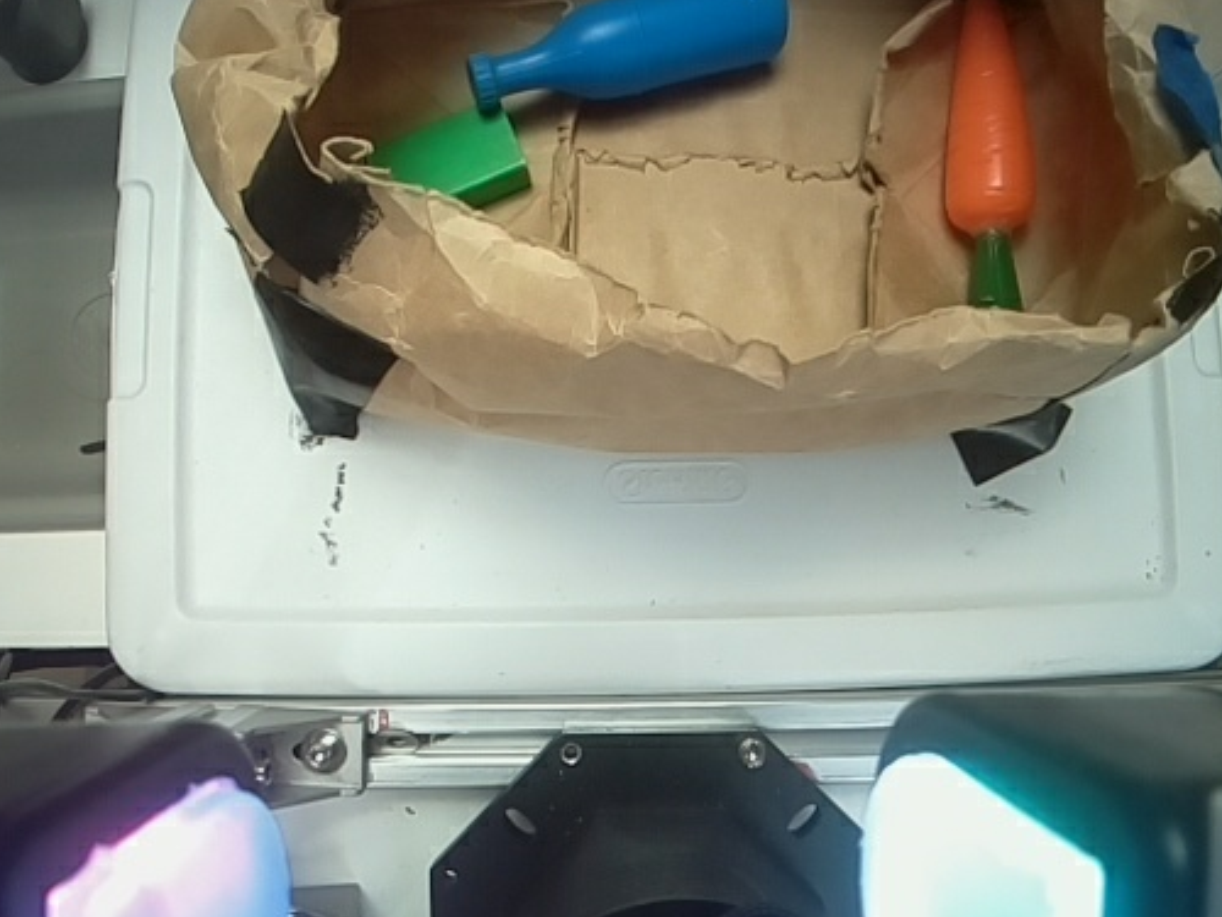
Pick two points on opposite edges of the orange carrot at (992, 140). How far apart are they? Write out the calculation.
Physical size: about 2.8 cm
Endpoints: (947, 140), (1032, 140)
Size in pixels = 1032 - 947 = 85 px
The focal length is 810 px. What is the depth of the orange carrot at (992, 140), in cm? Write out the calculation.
Distance = focal length * physical size / size in pixels = 810 * 2.8 / 85 = 26.7 cm
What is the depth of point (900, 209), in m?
0.285
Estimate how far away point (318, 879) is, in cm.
27.5
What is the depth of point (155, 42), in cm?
29.7
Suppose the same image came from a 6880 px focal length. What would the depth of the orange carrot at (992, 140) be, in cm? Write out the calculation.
Distance = focal length * physical size / size in pixels = 6880 * 2.8 / 85 = 226.6 cm
